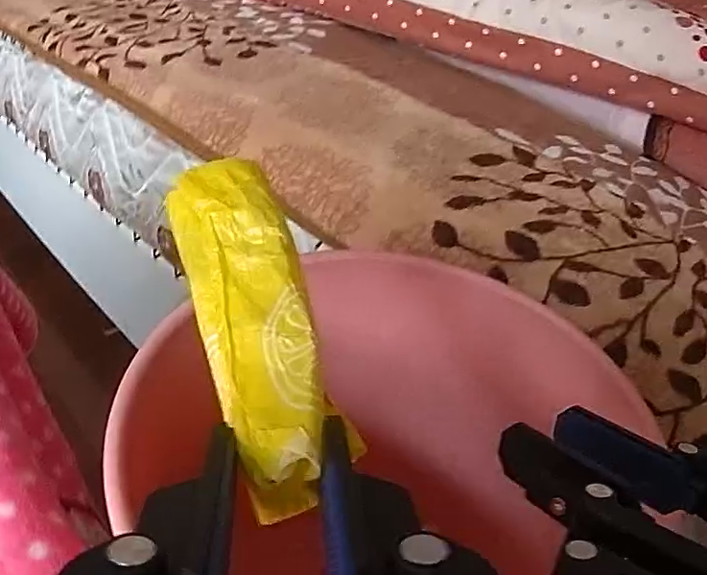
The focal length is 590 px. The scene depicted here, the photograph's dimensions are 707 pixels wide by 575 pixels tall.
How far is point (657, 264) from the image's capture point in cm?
36.5

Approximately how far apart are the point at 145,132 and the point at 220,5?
10.30 inches

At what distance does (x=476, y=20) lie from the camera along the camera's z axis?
0.534 metres

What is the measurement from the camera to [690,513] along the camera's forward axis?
145mm

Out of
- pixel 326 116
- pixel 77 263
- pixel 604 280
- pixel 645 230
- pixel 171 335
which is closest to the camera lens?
pixel 171 335

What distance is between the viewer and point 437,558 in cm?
7.6

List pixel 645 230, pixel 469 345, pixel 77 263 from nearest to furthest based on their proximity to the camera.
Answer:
pixel 469 345, pixel 645 230, pixel 77 263

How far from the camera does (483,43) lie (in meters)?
0.542

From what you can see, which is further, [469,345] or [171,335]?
[469,345]

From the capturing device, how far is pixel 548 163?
1.443ft

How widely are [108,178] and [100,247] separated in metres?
0.138

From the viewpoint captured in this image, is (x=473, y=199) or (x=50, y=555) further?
(x=473, y=199)

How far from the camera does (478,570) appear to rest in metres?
0.075

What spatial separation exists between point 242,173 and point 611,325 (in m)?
0.270

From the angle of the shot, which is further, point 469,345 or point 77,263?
point 77,263

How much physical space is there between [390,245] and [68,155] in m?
0.502

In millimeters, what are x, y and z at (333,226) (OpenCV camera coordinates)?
(-14, -42, 404)

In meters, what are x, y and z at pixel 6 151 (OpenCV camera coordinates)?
(-0.590, -0.238, 0.871)

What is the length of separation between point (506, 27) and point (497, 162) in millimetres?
177

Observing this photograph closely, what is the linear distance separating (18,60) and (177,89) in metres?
0.408

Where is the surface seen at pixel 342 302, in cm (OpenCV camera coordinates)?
(-0.5, 0.8, 29.5)

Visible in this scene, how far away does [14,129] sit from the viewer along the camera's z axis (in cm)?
80.9

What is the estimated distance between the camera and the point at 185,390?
23.4 cm
